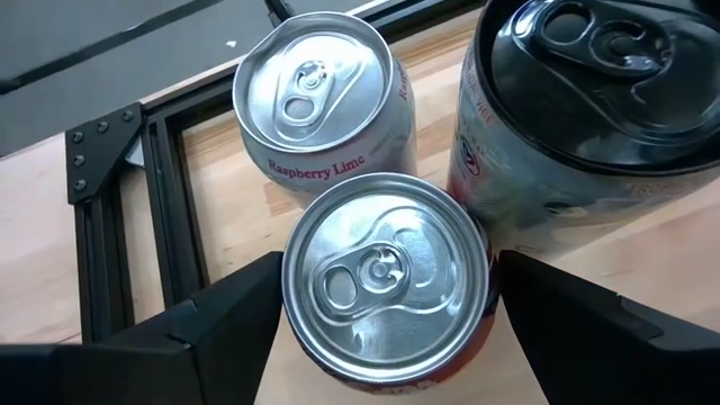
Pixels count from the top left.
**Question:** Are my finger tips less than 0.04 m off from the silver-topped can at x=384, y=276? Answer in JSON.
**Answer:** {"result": true}

